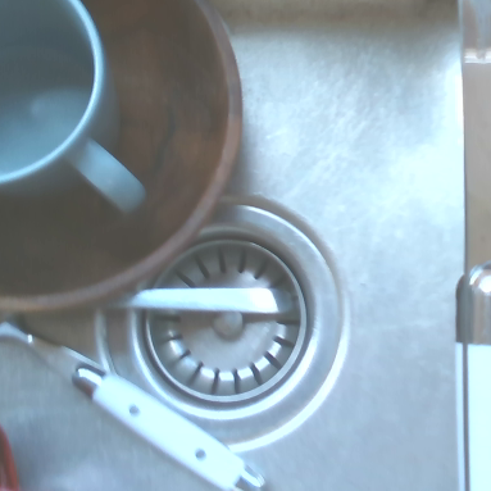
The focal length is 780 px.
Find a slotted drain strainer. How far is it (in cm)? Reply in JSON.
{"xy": [228, 357], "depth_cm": 38.4}
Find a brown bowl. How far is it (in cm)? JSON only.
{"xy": [9, 254], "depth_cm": 35.6}
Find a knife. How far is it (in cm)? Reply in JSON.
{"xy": [189, 445], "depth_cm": 34.6}
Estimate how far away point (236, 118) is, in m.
0.344
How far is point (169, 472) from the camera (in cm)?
35.1
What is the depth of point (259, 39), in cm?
40.1
